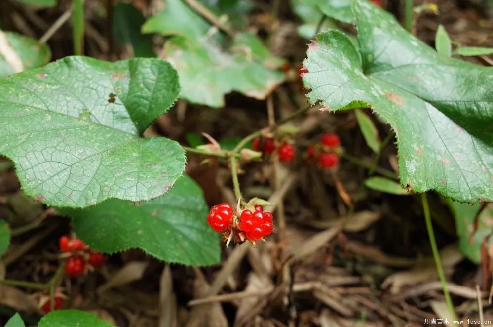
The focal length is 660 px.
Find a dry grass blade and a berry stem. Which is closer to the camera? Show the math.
Dry grass blade: pixel (315, 242), depth ≈ 33.6 cm
Berry stem: pixel (235, 177), depth ≈ 25.7 cm
Compare the depths: 25.7 < 33.6
Closer to the camera: berry stem
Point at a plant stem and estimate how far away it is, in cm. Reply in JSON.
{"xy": [436, 255], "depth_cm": 29.2}
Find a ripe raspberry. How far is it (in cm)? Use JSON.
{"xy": [255, 223], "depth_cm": 23.4}
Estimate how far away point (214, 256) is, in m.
0.276
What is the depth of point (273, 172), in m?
0.352
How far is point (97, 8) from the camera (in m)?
0.399
